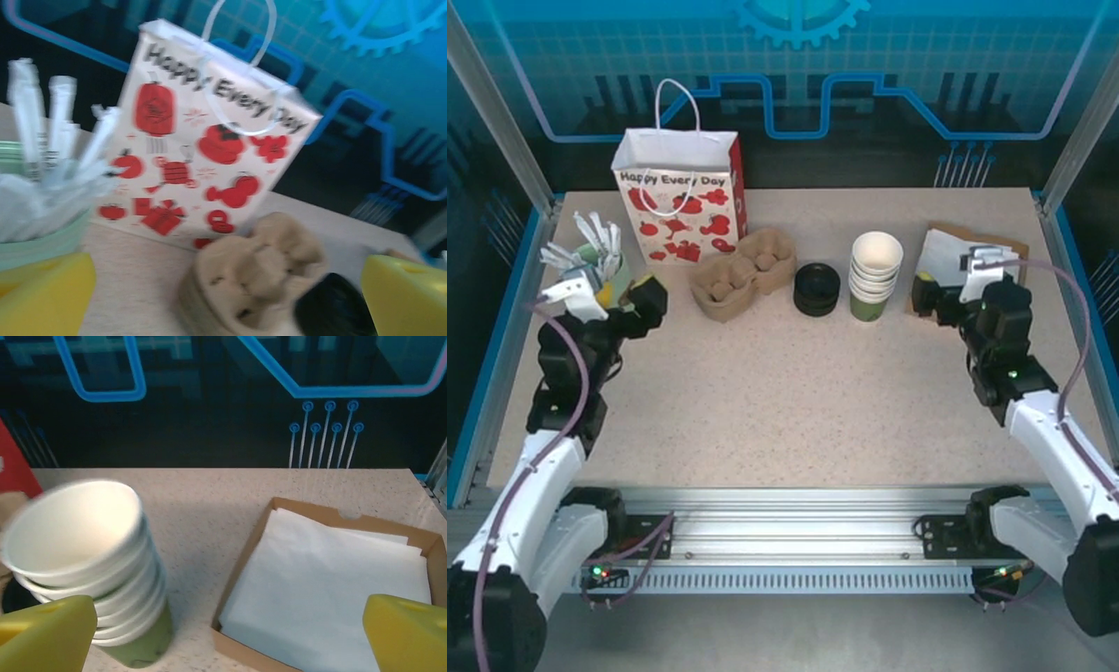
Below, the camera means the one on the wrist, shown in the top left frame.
The end effector reaches the cardboard cup carrier at pixel (254, 281) with its fingertips after moving 3.4 cm right, 19.5 cm down and 16.1 cm forward.
Relative to my fingers, the white gift bag at pixel (209, 132) is on my left.
In the gripper's forward direction, the gap from the tips to the white gift bag at pixel (209, 132) measures 23.0 cm.
